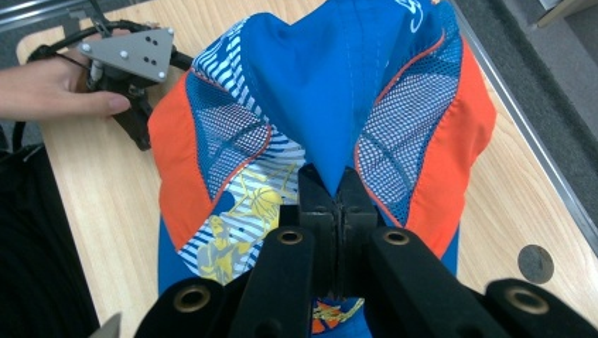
Could you estimate how much farther pixel x=495, y=143 is from the camera than pixel x=369, y=51?
about 34 cm

Tell me the distance from the viewpoint to pixel x=481, y=43.
about 119 cm

What is the depth value of pixel x=574, y=176?
about 110 cm

